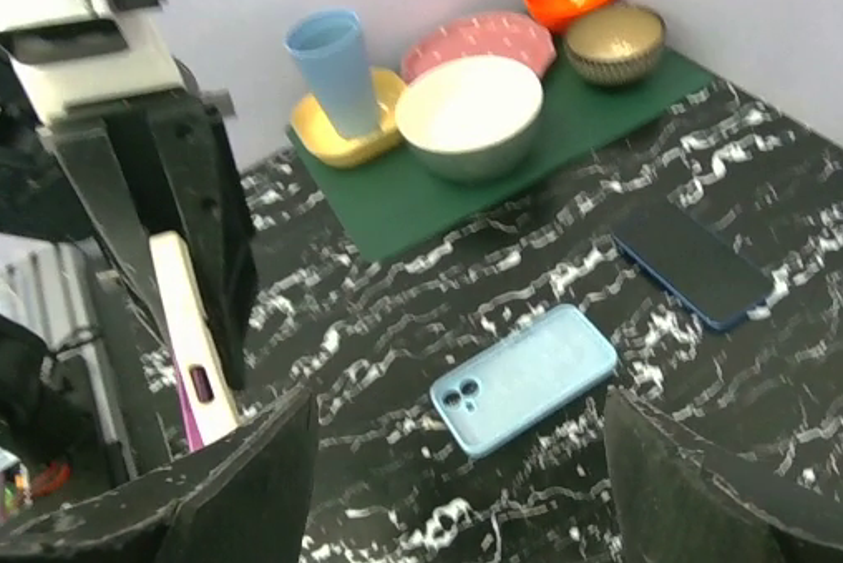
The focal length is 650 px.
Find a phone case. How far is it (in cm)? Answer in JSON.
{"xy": [548, 364], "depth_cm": 55.6}
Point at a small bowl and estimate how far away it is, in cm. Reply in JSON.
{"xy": [467, 118], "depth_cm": 72.2}
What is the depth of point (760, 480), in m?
0.091
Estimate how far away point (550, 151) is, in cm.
71.8
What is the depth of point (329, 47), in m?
0.685
